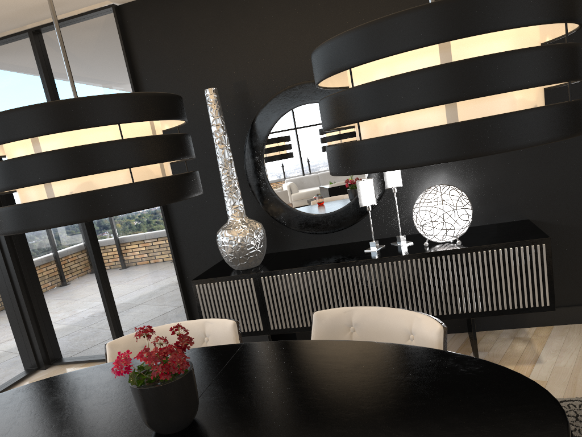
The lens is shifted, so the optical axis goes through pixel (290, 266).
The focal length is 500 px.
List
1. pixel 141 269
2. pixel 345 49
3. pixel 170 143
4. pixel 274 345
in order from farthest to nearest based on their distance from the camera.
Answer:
1. pixel 141 269
2. pixel 274 345
3. pixel 170 143
4. pixel 345 49

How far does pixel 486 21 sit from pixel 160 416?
1.21m

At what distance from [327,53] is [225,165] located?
2431 millimetres

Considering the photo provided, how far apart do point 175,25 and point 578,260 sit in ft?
10.6

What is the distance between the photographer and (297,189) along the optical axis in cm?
367

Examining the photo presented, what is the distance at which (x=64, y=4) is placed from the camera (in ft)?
11.3

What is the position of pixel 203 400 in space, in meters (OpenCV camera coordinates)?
(-0.28, 0.43, 1.61)

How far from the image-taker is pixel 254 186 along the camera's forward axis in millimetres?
3731

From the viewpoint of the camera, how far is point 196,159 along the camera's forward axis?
150 inches

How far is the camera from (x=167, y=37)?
11.9 ft

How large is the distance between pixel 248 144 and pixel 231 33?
763mm

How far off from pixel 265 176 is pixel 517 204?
1752 millimetres

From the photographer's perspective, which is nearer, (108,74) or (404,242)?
(404,242)

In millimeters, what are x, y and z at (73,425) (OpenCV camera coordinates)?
(-698, 509, 1606)

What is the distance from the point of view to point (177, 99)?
127 centimetres

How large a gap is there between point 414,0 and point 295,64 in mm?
856

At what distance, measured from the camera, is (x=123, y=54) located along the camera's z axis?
12.1ft

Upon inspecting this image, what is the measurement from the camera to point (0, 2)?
321 centimetres

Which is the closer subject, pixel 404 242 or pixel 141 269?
pixel 404 242

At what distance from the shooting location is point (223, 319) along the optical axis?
7.56 feet

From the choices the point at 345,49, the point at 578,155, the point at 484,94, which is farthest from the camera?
the point at 578,155

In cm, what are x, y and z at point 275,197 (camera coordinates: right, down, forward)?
(-11, -51, 371)

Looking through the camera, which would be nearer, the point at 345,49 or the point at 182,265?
the point at 345,49
